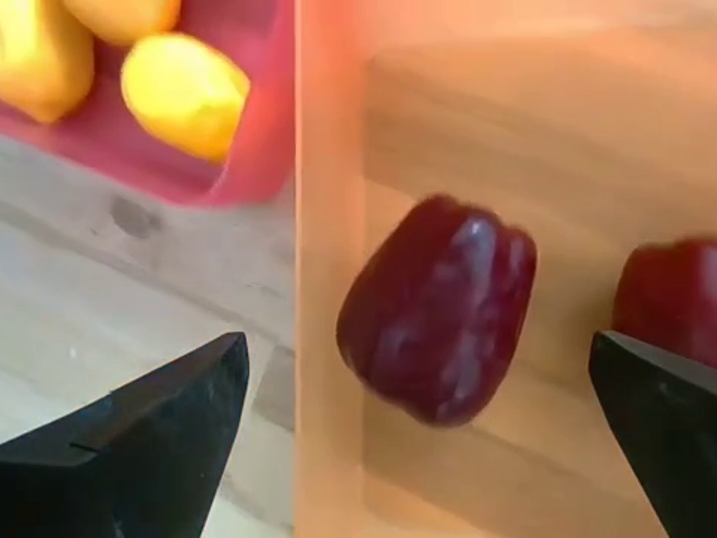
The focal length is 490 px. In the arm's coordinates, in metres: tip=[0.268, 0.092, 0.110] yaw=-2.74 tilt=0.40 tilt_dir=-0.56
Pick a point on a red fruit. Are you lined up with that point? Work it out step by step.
Red fruit: pixel (432, 313)
Going straight down, the gripper lands at: (455, 319)
Offset right in the picture ≈ -0.008 m
Offset up in the picture ≈ 0.002 m
Picture right, in the arm's axes = (cos(yaw), sin(yaw)) = (cos(-2.74), sin(-2.74)) = (-0.920, -0.391)
Picture up, in the arm's axes = (-sin(yaw), cos(yaw)) = (0.391, -0.920)
Move = offset right × picture right + offset up × picture up = -0.008 × (-0.920, -0.391) + 0.002 × (0.391, -0.920) = (0.008, 0.001) m
New position = tip + move = (0.268, 0.092) + (0.008, 0.001) = (0.276, 0.093) m
Distance to move = √(0.008² + 0.001²) = 0.008 m
Lined up (within 0.02 m)? 0.008 < 0.02, so yes
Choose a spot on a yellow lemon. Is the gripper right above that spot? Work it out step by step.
Yellow lemon: pixel (184, 81)
Going straight down, the gripper lands at: (455, 319)
Offset right in the picture ≈ -0.115 m
Offset up in the picture ≈ 0.095 m
Picture right, in the arm's axes = (cos(yaw), sin(yaw)) = (cos(-2.74), sin(-2.74)) = (-0.920, -0.391)
Picture up, in the arm's axes = (-sin(yaw), cos(yaw)) = (0.391, -0.920)
Move = offset right × picture right + offset up × picture up = -0.115 × (-0.920, -0.391) + 0.095 × (0.391, -0.920) = (0.143, -0.042) m
New position = tip + move = (0.268, 0.092) + (0.143, -0.042) = (0.411, 0.050) m
Distance to move = √(0.143² + (-0.042)²) = 0.149 m
Lined up (within 0.02 m)? 0.149 ≥ 0.02, so no
